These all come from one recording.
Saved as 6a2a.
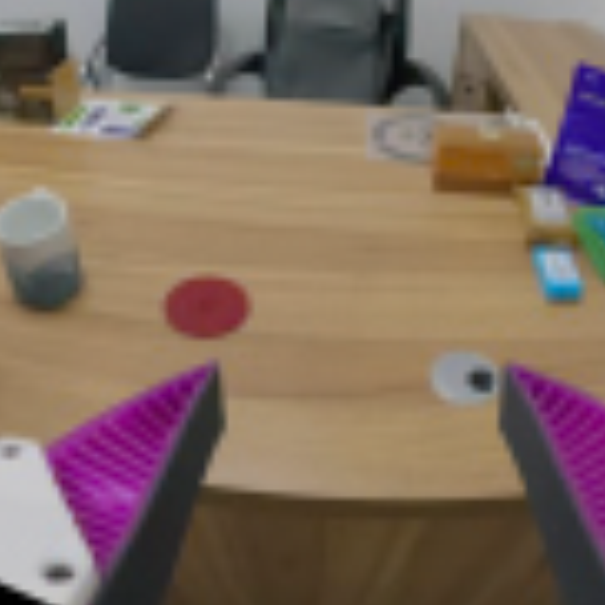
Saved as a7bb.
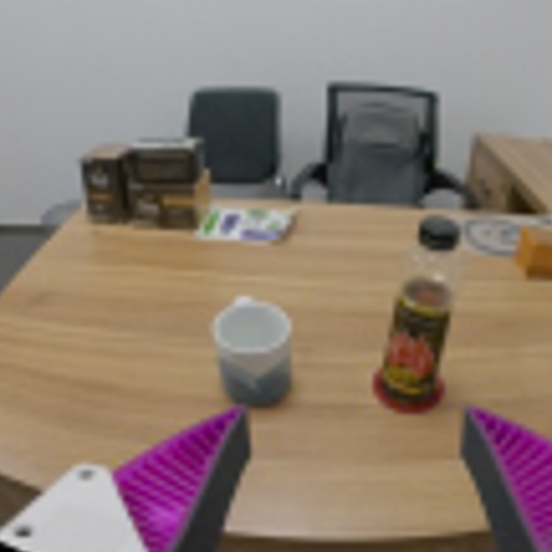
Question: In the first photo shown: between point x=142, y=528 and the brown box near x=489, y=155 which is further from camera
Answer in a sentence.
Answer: Between point x=142, y=528 and the brown box near x=489, y=155, the greater distance from the camera belongs to the brown box near x=489, y=155.

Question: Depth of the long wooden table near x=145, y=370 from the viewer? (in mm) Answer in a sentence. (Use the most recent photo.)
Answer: The distance from the camera to the long wooden table near x=145, y=370 comes out to 570 millimeters.

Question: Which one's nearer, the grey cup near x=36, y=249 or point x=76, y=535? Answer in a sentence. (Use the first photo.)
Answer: Checking the grey cup near x=36, y=249 against point x=76, y=535, the one with less depth is point x=76, y=535.

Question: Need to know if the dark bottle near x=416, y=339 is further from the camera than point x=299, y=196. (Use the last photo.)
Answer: nope

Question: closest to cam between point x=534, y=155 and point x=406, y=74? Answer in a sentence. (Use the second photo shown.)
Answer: Comparing point x=534, y=155 and point x=406, y=74, the smaller distance from the camera belongs to point x=534, y=155.

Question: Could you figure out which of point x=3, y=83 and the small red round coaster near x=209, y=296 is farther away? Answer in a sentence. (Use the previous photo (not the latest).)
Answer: Of the pair point x=3, y=83 and the small red round coaster near x=209, y=296, the one farther out is point x=3, y=83.

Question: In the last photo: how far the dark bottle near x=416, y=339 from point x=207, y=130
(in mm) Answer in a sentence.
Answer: The direct distance between the dark bottle near x=416, y=339 and point x=207, y=130 works out to 1513 millimeters.

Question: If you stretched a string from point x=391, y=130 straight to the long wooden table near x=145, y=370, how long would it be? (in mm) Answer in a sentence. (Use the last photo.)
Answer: A string stretched from point x=391, y=130 to the long wooden table near x=145, y=370 would measure 1226 millimeters.

